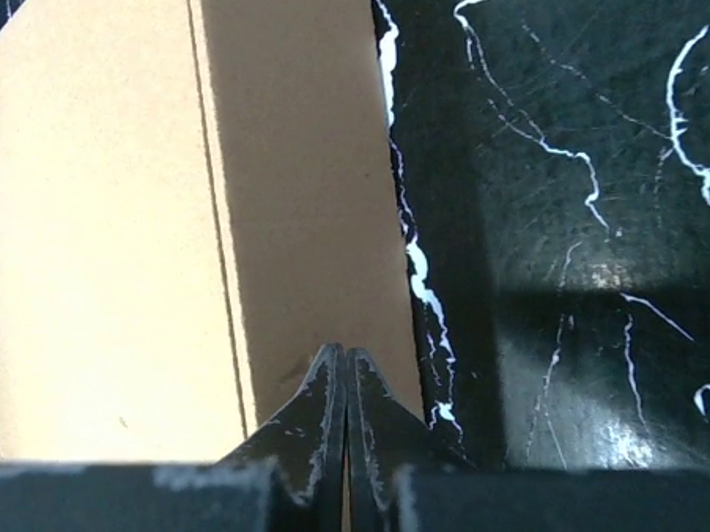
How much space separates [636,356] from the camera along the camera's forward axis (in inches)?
5.45

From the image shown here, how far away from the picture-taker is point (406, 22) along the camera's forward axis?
175 mm

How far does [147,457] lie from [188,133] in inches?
3.88

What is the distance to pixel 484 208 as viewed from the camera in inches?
6.42

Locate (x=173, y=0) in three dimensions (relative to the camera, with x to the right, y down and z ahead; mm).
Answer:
(-43, -63, 147)

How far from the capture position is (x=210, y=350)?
0.496 feet

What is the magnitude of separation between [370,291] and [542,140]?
0.060 metres

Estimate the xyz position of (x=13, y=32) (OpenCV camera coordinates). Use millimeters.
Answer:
(-124, -85, 223)

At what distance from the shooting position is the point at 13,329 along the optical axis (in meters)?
0.261

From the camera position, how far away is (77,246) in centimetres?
20.1

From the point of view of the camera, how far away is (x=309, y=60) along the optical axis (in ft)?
0.532

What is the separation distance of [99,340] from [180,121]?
0.280 ft

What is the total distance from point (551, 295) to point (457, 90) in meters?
0.060

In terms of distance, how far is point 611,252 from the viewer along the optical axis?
140 millimetres

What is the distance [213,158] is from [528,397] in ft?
0.324

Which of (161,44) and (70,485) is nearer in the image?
(70,485)

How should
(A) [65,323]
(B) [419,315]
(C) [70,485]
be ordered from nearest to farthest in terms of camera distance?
(C) [70,485] → (B) [419,315] → (A) [65,323]

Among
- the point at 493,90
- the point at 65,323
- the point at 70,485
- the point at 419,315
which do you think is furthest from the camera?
the point at 65,323

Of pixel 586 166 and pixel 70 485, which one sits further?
pixel 586 166

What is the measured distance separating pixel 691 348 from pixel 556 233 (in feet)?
0.129

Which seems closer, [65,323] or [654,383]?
[654,383]

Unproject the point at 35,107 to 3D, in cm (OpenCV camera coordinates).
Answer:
(-11.2, -5.5, 21.5)

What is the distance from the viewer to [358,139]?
173 millimetres
